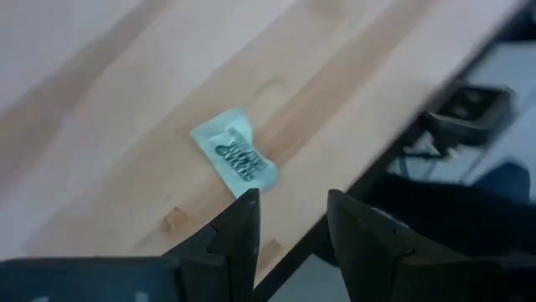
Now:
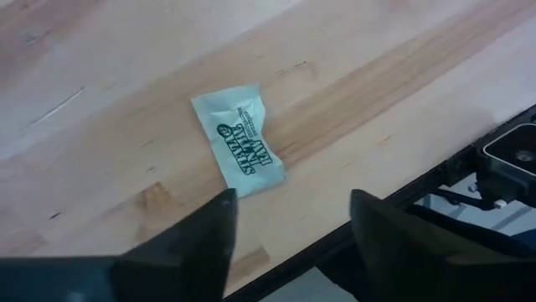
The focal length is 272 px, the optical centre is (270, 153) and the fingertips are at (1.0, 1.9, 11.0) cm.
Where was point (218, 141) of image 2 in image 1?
[219, 160]
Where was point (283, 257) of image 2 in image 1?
[290, 246]
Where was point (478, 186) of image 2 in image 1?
[434, 144]
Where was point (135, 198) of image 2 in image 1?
[159, 225]
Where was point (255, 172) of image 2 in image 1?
[254, 178]
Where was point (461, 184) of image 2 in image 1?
[420, 142]
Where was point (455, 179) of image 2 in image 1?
[413, 140]
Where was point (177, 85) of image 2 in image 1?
[174, 124]
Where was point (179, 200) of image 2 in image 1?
[196, 218]
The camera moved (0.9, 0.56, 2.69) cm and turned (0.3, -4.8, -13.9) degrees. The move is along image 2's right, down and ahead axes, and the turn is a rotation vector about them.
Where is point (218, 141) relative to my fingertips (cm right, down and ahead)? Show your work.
Same point in image 1: (219, 160)
Lens distortion: small
With the camera's turn undone = (219, 160) rotated by (-0.3, 4.8, 13.9) degrees = (242, 152)
Disparity in x = 242 − 218 = 24 px
Pixels from centre = 242 − 270 = -28 px
Depth = (focal length × move right − pixels from centre × move ahead) / disparity = (272 × 0.9 − (-28) × 2.69) / 24 = (244.8 − (-75.32)) / 24 = 320.12 / 24 = 13.3 cm
Right of the camera = (x − centre x) × depth / focal length = (218 − 270) × 13.3 / 272 = -2.5 cm
Down from the camera = (y − centre y) × depth / focal length = (141 − 153) × 13.3 / 272 = -0.6 cm
From the fingertips = (right, down, depth) − fingertips = (-2.5, -0.6, 13.3) − (1.0, 1.9, 11.0) = (-3.5, -2.5, 2.3) cm
Between the fingers? no
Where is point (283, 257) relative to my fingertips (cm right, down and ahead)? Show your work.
Same point in image 1: (290, 246)
Lens distortion: small
With the camera's turn undone = (290, 246) rotated by (-0.3, 4.8, 13.9) degrees = (290, 253)
Disparity in x = 290 − 283 = 7 px, too small to triangulate
Depth ≈ 18.8 cm
Right of the camera = (x − centre x) × depth / focal length = (283 − 270) × 18.8 / 272 = 0.9 cm
Down from the camera = (y − centre y) × depth / focal length = (257 − 153) × 18.8 / 272 = 7.2 cm
From the fingertips = (right, down, depth) − fingertips = (0.9, 7.2, 18.8) − (1.0, 1.9, 11.0) = (-0.1, 5.3, 7.8) cm
Between the fingers? no
